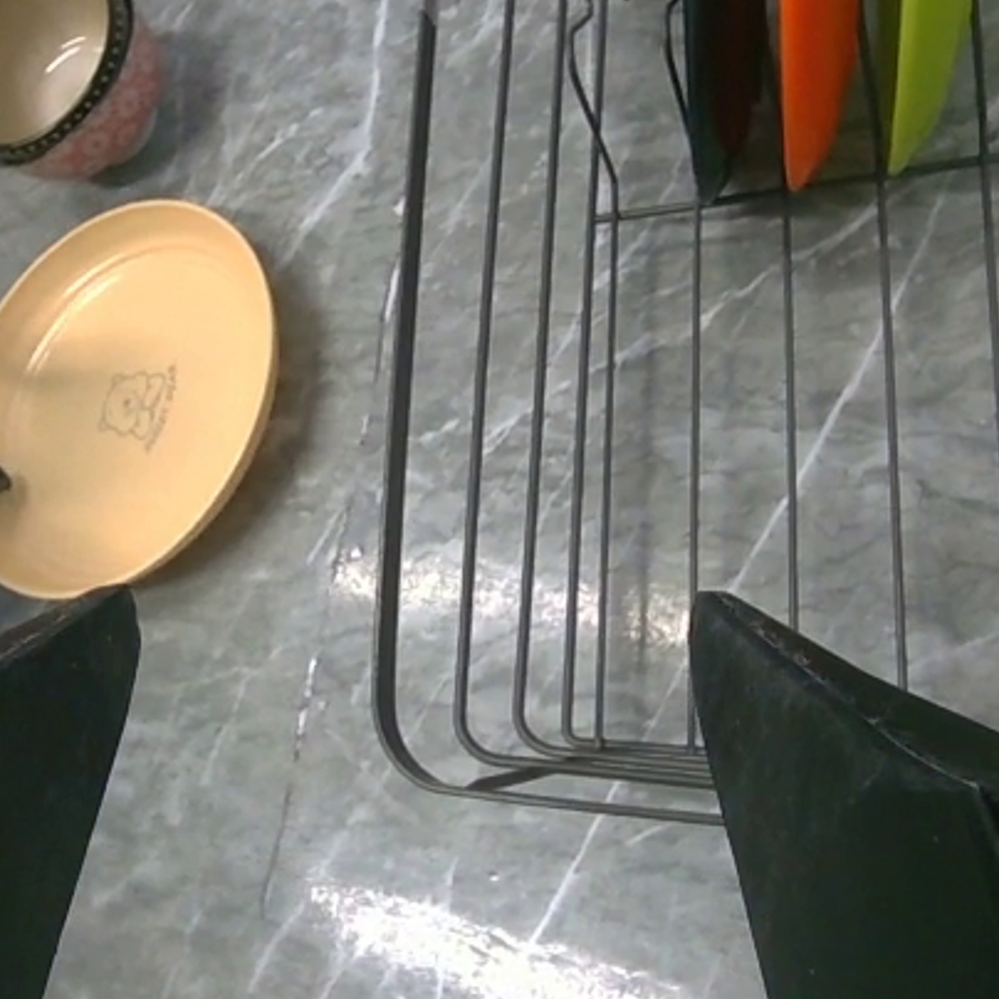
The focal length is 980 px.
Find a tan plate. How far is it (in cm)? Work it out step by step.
Position in the image: (117, 386)
Opposite edges: (24, 592), (203, 208)
Apparent span = sqrt((203 - 24)^2 + (592 - 208)^2) = 424 px
True span: about 19.8 cm
Depth = focal length * true span / apparent span = 980 * 19.8 / 424 = 45.8 cm
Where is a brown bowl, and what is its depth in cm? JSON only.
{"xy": [35, 30], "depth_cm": 51.9}
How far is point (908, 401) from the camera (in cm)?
32.1
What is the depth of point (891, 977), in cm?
8.4
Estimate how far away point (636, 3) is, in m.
0.412
